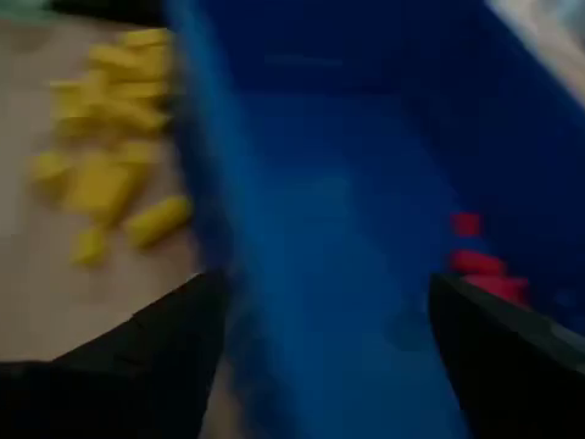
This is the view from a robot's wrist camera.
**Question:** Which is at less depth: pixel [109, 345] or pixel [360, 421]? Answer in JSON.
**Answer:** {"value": "pixel [109, 345]"}

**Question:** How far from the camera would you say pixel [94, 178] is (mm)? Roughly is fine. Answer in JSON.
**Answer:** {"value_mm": 410}

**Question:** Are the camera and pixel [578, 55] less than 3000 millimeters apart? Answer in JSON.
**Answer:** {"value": true}

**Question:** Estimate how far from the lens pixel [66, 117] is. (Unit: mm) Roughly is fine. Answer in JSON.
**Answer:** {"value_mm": 433}

